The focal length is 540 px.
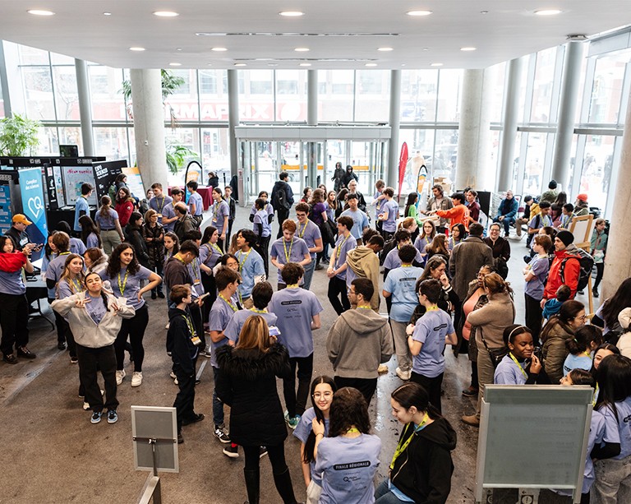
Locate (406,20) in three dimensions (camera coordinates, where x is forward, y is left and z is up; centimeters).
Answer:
(584, -98, 249)

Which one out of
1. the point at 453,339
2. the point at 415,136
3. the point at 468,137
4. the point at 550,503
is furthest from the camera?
the point at 415,136

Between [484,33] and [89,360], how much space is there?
586cm

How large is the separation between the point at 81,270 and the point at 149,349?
5.50 ft

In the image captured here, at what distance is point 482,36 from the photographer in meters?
7.06

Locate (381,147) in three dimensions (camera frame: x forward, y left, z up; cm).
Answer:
(1859, -226, 357)

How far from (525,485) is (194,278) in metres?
4.27

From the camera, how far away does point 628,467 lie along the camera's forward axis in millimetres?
3410

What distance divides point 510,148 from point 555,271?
522 inches

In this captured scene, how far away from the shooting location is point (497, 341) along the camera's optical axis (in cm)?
491

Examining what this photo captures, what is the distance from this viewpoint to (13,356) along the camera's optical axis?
6.55 meters

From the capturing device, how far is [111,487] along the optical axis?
4.30 meters

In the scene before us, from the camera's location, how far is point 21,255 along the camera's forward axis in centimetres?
624

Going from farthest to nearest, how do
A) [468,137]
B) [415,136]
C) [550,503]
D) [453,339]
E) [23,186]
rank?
[415,136] → [468,137] → [23,186] → [453,339] → [550,503]

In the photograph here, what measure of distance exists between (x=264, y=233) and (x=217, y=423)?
485 centimetres

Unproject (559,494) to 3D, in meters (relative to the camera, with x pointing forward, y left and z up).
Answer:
(3.48, -1.56, -1.55)

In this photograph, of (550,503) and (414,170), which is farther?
(414,170)

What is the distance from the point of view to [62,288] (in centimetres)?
530

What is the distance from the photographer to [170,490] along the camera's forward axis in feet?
14.0

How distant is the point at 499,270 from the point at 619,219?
1959 mm

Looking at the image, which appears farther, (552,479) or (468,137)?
(468,137)

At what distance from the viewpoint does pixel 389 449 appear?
4.86 metres

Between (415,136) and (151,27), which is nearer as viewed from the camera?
(151,27)
